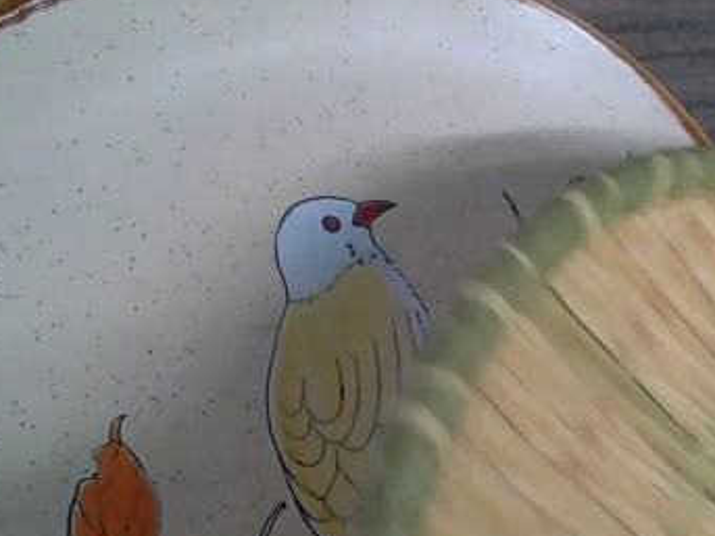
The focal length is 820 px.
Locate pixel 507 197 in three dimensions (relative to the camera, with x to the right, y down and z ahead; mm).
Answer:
(33, -16, 180)

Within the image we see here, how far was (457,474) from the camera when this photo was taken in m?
0.137

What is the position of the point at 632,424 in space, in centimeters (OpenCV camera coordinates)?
(4.9, 2.8, 14.1)

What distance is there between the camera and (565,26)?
17.9cm

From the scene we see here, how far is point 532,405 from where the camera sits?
135 mm

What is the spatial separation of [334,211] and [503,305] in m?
0.042

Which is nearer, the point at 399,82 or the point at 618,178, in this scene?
the point at 618,178

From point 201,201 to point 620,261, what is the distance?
0.250 feet

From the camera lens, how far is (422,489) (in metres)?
0.134

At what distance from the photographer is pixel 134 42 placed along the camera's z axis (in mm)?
146

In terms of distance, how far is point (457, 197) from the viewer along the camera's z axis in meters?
0.175

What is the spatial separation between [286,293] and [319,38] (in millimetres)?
50

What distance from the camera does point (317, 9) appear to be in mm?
161

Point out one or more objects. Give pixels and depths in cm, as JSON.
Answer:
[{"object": "cream plate", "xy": [99, 251], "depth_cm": 14.3}]

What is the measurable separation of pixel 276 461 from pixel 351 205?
0.171 feet

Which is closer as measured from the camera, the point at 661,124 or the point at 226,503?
the point at 226,503

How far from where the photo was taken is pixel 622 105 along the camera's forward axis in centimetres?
18.4
